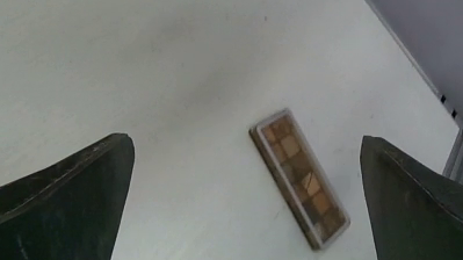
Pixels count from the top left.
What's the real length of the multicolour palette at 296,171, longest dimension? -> about 131 mm
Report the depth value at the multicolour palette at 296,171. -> about 435 mm
